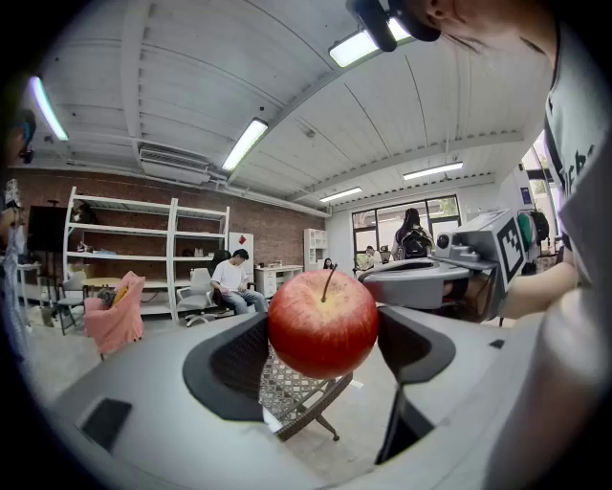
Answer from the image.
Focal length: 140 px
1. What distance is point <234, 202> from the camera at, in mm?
Roughly 2866 mm.
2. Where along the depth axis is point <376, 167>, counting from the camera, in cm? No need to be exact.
About 231 cm.
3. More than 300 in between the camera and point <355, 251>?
nope
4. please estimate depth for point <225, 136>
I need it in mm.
About 1516 mm.
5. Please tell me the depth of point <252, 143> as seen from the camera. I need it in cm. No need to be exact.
Roughly 141 cm from the viewpoint.
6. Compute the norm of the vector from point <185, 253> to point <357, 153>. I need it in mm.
Around 3235 mm.
